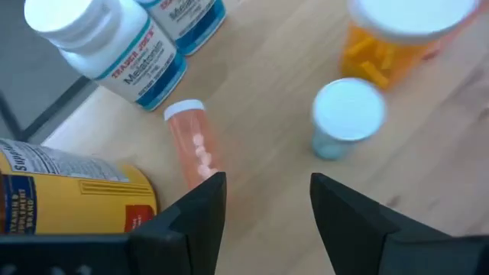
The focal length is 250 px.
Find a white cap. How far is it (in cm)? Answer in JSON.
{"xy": [348, 105], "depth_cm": 9.7}
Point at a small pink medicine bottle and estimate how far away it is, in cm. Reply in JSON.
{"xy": [184, 114], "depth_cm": 16.2}
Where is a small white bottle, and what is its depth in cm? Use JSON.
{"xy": [111, 41], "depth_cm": 13.1}
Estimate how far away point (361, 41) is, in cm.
12.2
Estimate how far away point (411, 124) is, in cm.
15.0
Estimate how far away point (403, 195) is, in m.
0.143
